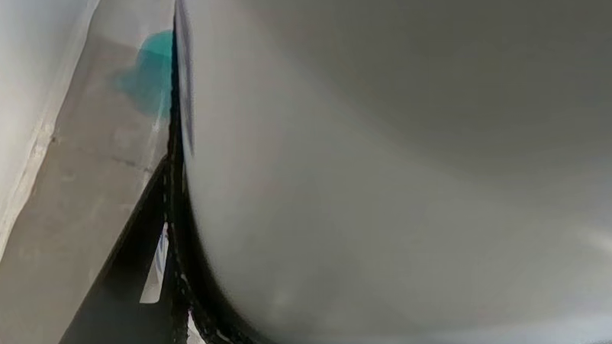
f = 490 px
Give me the range from the camera to the spot at pixel (31, 337). In cm, please. Somewhere near 21 centimetres.
Need depth of the spot at pixel (102, 247) from the camera. In cm, please. Looks like 23 centimetres.
I'm trying to figure out if the spot at pixel (17, 215) or the spot at pixel (148, 44) is closer to the camera. Which? That's the spot at pixel (17, 215).
